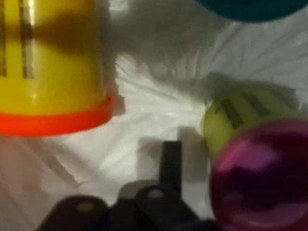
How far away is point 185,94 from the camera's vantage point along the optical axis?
19.2cm

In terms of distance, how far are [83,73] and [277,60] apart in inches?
3.20

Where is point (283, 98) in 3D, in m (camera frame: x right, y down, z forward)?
(0.056, -0.007, 0.189)

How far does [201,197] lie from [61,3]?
0.11 metres

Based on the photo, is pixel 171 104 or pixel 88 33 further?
pixel 171 104

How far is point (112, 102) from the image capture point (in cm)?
18.1

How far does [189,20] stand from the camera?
17.9cm

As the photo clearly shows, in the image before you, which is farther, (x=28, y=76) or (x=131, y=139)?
(x=131, y=139)

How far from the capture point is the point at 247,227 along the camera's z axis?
153 millimetres

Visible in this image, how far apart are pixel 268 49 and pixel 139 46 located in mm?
54

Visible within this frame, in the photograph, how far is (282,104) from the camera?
6.56 inches

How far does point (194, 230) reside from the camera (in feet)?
0.32

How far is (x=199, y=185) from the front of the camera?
0.680 ft

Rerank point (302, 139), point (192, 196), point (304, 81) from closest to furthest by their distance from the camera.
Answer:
point (302, 139), point (304, 81), point (192, 196)

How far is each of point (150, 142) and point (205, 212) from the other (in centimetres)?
4.7

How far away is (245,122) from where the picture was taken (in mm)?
151

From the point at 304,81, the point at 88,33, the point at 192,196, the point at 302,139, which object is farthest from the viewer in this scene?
the point at 192,196

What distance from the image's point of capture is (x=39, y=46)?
0.500 ft

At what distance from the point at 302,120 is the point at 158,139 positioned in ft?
0.24

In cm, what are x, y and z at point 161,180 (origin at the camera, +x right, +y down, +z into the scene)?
(0.2, 2.0, 13.3)

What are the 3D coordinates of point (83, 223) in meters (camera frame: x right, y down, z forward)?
(-0.017, 0.026, 0.109)

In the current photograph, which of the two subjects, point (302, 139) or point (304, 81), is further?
point (304, 81)

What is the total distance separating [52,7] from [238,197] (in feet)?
0.30
